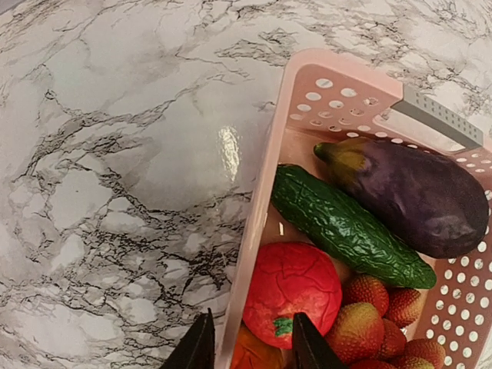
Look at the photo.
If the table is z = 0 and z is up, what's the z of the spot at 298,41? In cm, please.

0.0 cm

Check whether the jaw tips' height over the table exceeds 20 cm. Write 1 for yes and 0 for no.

0

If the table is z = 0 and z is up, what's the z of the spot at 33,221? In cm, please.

0.0 cm

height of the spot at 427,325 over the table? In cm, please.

2.2 cm

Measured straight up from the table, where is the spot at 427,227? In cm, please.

6.1 cm

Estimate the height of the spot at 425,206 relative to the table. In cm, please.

6.3 cm

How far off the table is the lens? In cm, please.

18.4 cm

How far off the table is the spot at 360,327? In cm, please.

6.5 cm

